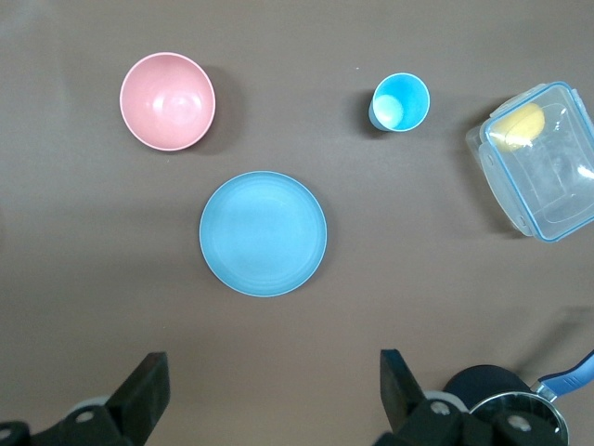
camera to the point at (259, 181) distance pls
Reply in plain English. Answer: It's 571 mm away.
camera to the point at (551, 280) distance pls
Reply in plain English. Answer: It's 594 mm away.
camera to the light blue plate at (263, 234) distance pls
Reply in plain English. Answer: It's 582 mm away.
camera to the point at (184, 244) distance pls
Reply in plain English. Answer: It's 585 mm away.
